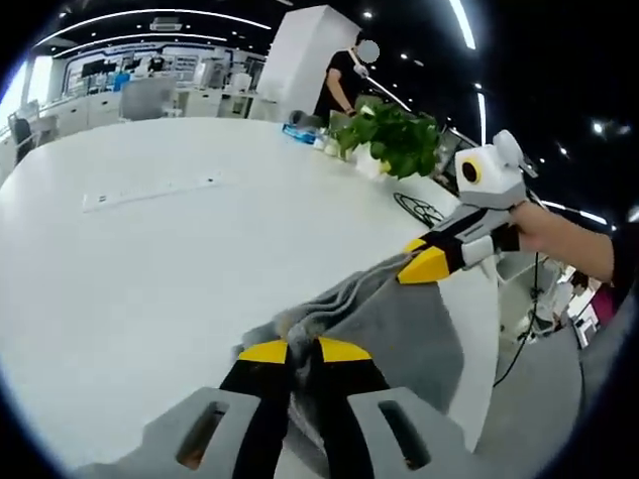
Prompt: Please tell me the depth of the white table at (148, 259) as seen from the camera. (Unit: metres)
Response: 0.176 m

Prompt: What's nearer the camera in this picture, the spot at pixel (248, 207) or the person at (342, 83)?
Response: the spot at pixel (248, 207)

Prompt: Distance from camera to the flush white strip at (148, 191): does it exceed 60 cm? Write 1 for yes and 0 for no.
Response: 0

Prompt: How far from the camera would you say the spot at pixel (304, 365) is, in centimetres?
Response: 9.7 cm

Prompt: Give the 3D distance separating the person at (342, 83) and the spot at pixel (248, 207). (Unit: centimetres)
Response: 139.2 cm

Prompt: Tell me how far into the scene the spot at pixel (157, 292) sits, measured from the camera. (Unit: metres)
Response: 0.156 m

